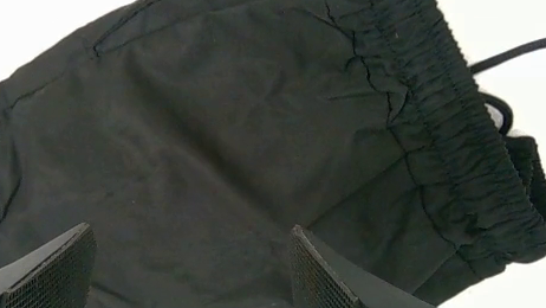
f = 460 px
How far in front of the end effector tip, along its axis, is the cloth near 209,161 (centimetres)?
10 cm

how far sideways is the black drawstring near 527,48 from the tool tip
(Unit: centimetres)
right: 17 cm

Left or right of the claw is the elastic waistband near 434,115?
right

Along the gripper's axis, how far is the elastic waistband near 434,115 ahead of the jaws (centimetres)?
8 cm

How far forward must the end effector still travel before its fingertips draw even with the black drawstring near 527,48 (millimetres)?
117 mm

